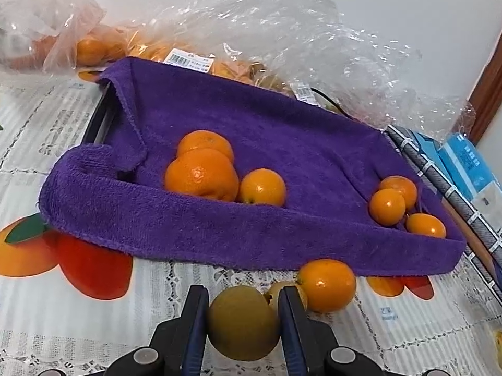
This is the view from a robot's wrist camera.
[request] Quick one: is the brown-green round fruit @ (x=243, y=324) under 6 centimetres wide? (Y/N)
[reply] Y
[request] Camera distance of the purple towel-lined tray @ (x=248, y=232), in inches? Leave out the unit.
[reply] 6.7
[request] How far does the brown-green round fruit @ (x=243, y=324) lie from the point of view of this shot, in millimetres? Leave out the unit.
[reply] 105
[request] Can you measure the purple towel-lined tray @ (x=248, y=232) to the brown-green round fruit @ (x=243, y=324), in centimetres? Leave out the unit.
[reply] 7.2
